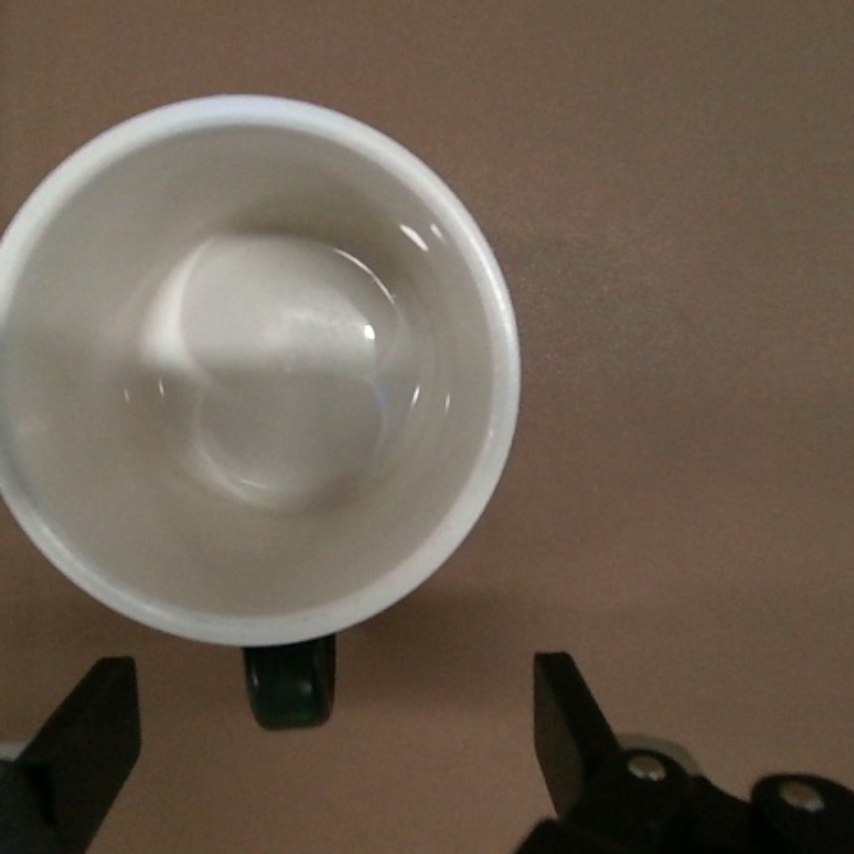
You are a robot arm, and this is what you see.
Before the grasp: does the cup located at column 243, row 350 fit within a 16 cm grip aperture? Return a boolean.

True

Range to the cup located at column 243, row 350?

8.3 in.

